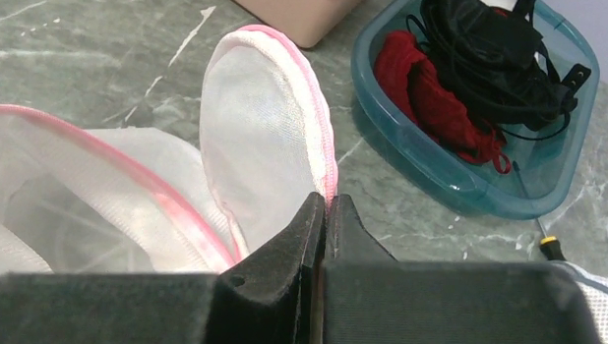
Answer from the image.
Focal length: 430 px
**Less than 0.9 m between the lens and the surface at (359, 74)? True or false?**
True.

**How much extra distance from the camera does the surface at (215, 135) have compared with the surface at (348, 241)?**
0.125 m.

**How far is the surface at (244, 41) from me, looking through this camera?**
0.174 m.

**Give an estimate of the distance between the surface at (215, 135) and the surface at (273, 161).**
0.050 m.

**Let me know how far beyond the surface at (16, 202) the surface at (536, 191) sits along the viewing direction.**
0.147 m.

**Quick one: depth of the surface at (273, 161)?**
0.187 m.

